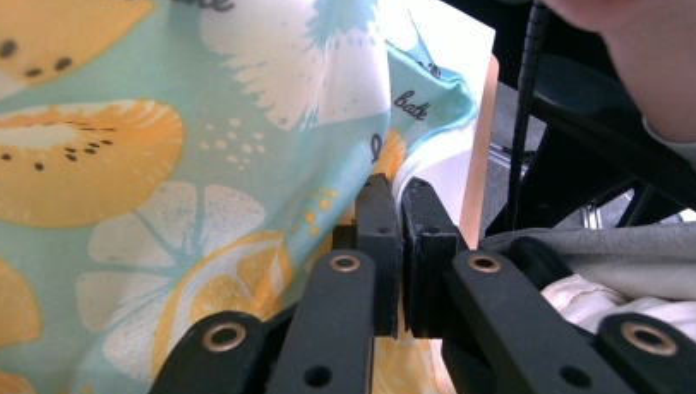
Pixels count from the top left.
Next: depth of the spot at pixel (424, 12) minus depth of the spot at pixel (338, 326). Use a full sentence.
The front-to-back separation from the spot at pixel (338, 326) back to the spot at pixel (424, 12) is 32.0 centimetres.

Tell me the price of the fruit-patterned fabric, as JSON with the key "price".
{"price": "can't tell from the photo"}

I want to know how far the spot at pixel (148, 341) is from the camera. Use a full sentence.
Looking through the camera, the spot at pixel (148, 341) is about 11.0 centimetres away.

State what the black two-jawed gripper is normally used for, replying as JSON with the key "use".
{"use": "grasping and holding objects"}

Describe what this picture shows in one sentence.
A black gripper is at the edge of a light blue fabric printed with yellow, orange and white fruit, with a table edge, dark furniture and part of a person's arm on the right.

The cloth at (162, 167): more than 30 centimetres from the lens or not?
No

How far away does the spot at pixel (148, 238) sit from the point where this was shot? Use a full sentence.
The picture puts the spot at pixel (148, 238) at a depth of 11.8 centimetres.

